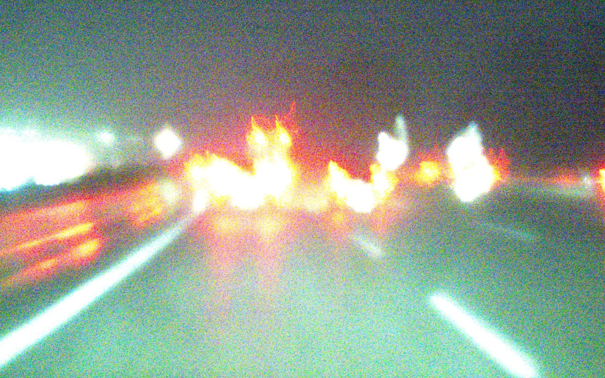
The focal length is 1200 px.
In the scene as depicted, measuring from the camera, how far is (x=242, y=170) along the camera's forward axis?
108ft

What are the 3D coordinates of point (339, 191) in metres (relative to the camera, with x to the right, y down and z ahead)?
(1.16, 0.09, 37.32)

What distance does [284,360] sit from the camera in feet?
30.6

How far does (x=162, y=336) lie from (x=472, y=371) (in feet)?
9.46

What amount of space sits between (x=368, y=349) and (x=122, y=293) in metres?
5.44

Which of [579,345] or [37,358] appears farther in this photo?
[579,345]

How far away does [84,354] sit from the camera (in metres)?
9.38

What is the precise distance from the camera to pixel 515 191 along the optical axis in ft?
229

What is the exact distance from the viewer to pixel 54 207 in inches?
744

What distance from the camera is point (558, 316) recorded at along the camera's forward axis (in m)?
11.8

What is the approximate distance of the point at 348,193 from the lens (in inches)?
1464

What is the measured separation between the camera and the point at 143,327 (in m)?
11.0

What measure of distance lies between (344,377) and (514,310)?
4495 mm

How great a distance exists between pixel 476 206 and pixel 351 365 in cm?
6219

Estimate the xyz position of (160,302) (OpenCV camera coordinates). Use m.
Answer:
(-1.52, 1.21, 12.82)

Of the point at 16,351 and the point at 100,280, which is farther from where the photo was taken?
the point at 100,280

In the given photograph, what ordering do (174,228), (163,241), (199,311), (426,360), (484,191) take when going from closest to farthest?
(426,360)
(199,311)
(163,241)
(174,228)
(484,191)

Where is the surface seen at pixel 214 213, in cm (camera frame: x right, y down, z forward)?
(-240, 66, 3276)

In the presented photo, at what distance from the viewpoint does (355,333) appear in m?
10.5

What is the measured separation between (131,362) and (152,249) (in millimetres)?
11545

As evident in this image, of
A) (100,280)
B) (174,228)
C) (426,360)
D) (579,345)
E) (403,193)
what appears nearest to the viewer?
(426,360)

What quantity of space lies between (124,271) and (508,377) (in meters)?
8.85

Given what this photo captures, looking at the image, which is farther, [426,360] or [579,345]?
[579,345]
